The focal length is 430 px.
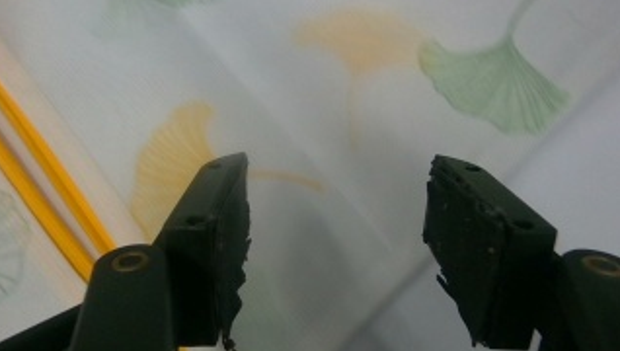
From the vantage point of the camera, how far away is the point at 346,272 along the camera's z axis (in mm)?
143

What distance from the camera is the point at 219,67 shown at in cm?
16.0

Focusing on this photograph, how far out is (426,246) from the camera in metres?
0.15

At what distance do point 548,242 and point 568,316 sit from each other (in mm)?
13

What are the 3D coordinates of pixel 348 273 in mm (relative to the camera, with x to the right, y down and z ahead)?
(13, 33, 143)

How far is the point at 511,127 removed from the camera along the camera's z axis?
0.542 ft

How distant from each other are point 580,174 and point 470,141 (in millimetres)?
44

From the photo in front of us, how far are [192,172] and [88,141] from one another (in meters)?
0.04

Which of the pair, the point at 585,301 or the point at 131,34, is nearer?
the point at 585,301

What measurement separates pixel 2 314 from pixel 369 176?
12.7cm

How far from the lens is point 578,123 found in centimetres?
16.9

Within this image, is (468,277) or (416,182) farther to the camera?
(416,182)

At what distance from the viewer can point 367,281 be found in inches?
5.63

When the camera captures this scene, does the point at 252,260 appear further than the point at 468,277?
Yes

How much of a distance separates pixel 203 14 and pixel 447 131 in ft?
0.34

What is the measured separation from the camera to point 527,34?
0.585 feet

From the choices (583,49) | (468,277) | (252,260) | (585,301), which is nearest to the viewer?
(585,301)

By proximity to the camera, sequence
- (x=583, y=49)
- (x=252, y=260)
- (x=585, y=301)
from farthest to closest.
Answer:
(x=583, y=49) > (x=252, y=260) > (x=585, y=301)

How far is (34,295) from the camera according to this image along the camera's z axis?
0.13 m

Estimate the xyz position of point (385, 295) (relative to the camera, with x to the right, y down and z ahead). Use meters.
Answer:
(0.025, 0.040, 0.142)

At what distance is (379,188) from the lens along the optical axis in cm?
15.3

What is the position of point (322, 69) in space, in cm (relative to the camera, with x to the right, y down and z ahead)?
(0.5, -4.1, 16.4)
